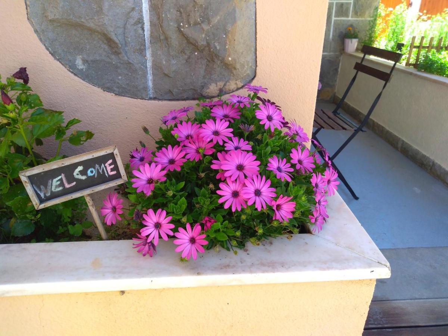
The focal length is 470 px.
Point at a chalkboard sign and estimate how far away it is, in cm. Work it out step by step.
Location: (73, 176)
Endpoints: (26, 190), (122, 164)
Size in the image = sqrt((122 - 26)**2 + (190 - 164)**2) = 99 px
True size ~ 18.7 cm
Distance = focal length * true size / size in the image = 470 * 18.7 / 99 = 88.8 cm
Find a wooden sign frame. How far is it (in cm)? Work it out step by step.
Location: (70, 161)
Endpoints: (25, 188), (121, 163)
Size in the image = sqrt((121 - 25)**2 + (188 - 163)**2) = 99 px
True size ~ 18.6 cm
Distance = focal length * true size / size in the image = 470 * 18.6 / 99 = 88.3 cm
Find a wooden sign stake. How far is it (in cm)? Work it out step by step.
Location: (96, 217)
Endpoints: (86, 195), (105, 239)
Size in the image = sqrt((105 - 86)**2 + (239 - 195)**2) = 48 px
True size ~ 9.8 cm
Distance = focal length * true size / size in the image = 470 * 9.8 / 48 = 96.0 cm
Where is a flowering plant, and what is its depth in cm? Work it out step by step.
Location: (225, 179)
Endpoints: (105, 202), (327, 157)
Size in the image = sqrt((327 - 105)**2 + (202 - 157)**2) = 227 px
True size ~ 44.0 cm
Distance = focal length * true size / size in the image = 470 * 44.0 / 227 = 91.1 cm
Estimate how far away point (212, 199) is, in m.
0.885
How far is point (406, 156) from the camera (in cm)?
243.5
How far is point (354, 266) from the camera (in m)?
0.885
